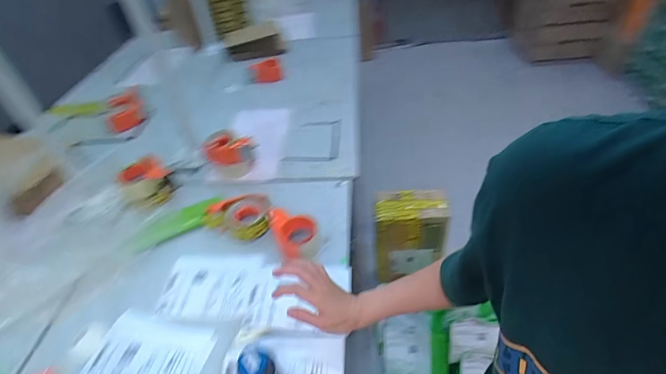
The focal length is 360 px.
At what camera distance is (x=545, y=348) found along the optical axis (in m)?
0.238

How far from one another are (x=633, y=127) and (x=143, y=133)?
126.9 cm

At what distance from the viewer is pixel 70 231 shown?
92.2 centimetres

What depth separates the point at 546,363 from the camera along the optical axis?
23.9 cm

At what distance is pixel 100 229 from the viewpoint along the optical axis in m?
0.913

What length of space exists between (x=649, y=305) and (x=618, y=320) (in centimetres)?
1.9

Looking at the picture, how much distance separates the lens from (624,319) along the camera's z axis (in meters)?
0.194

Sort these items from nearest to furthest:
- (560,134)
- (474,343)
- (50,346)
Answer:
(560,134), (50,346), (474,343)

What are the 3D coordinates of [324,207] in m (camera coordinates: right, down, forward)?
(-0.023, 0.057, 1.011)

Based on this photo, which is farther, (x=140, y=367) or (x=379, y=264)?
(x=379, y=264)

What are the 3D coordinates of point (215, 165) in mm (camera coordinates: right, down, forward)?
(-327, -61, 1006)

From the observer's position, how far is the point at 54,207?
0.945m

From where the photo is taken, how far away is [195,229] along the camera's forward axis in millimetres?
889

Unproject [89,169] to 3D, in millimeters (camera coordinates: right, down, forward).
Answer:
(-651, -46, 967)

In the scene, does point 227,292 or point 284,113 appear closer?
point 227,292

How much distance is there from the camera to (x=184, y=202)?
3.196ft

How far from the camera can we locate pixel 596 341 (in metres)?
0.210

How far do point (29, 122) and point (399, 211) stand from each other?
1.057 metres

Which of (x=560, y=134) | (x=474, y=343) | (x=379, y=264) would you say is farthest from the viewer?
(x=379, y=264)

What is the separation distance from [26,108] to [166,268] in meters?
0.481

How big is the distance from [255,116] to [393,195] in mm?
580
